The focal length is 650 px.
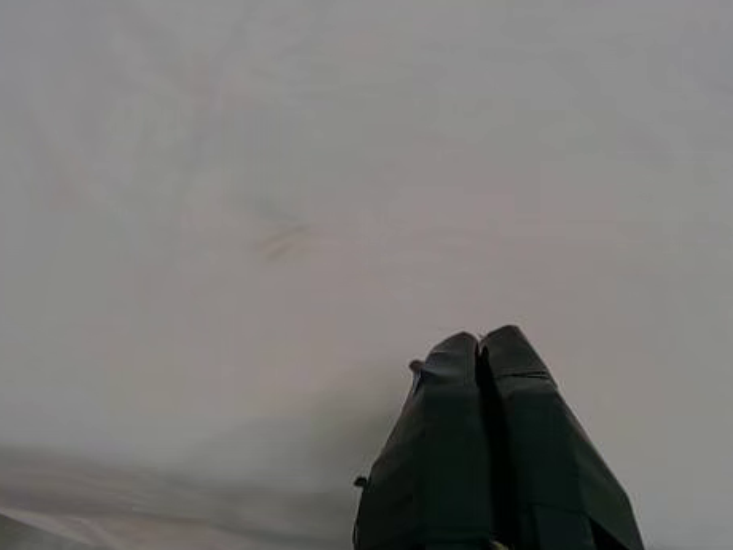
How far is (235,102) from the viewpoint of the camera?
329 millimetres

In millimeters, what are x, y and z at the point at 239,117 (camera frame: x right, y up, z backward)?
(-62, 77, -323)

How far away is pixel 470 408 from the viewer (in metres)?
0.07

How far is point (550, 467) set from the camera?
0.217 ft

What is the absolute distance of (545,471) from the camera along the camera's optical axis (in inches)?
2.60

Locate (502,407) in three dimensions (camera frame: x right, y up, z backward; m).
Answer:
(0.016, -0.015, -0.074)

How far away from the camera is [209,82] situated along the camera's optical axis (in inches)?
13.42

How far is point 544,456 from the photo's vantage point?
6.7cm

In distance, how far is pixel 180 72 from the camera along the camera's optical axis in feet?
1.14

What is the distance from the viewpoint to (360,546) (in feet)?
0.22

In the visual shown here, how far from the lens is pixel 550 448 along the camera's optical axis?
68mm
